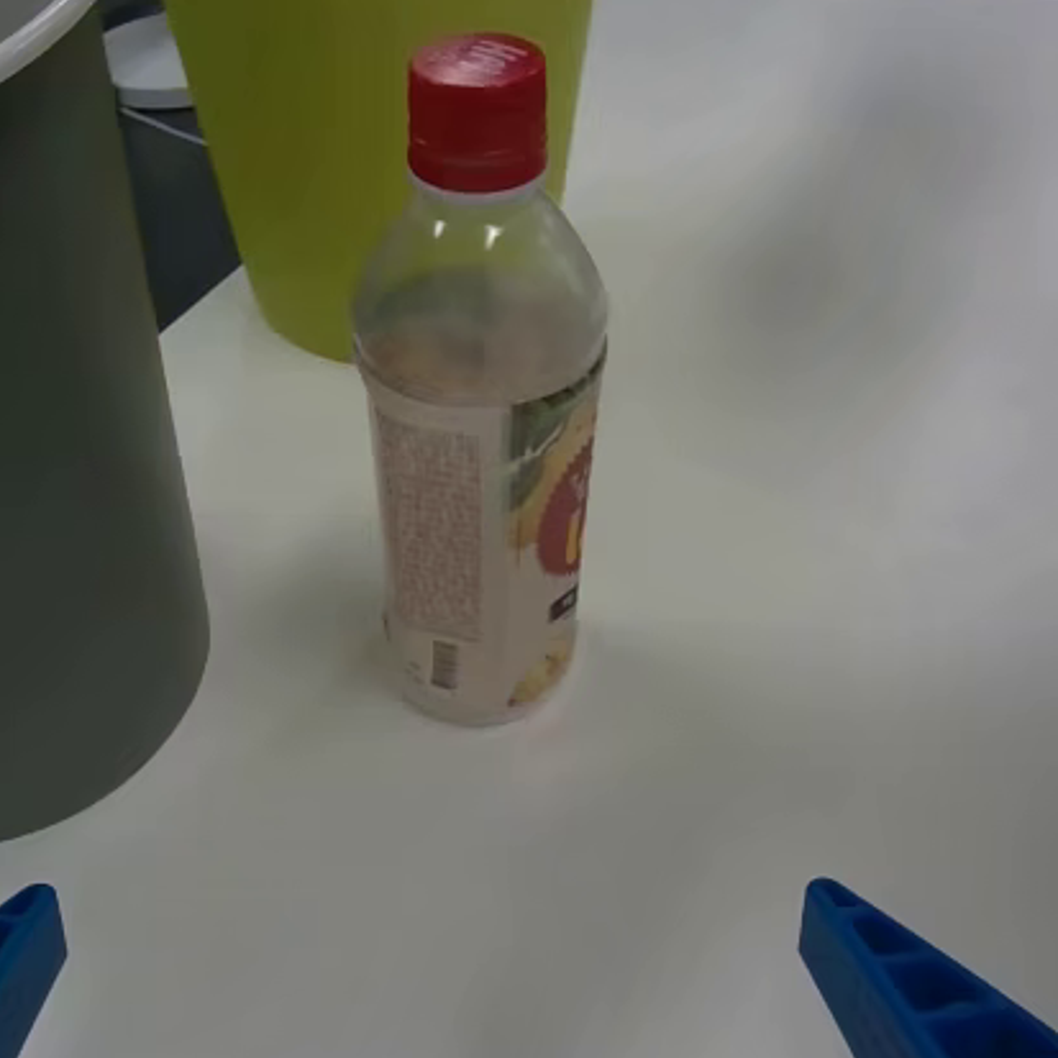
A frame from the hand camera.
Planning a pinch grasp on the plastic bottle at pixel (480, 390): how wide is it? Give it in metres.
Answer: about 0.061 m
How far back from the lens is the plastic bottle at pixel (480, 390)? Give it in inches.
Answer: about 9.7 in
